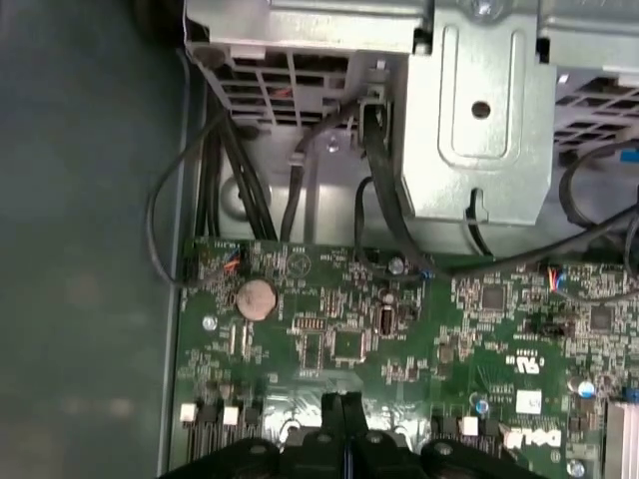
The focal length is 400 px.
Estimate depth: the motherboard seen at (301,300). [centimetres] 20.6 centimetres.
Which is the far one, the surface at (103,67) or the surface at (328,112)? The surface at (328,112).
What's the additional depth of the surface at (338,196) compared with the surface at (126,397)? [centimetres] 6.3 centimetres.
Range to the surface at (19,420)? [centimetres] 9.7 centimetres.
What is the Euclidean distance between the surface at (126,397) and the motherboard seen at (301,300)? [centimetres] 8.9 centimetres.
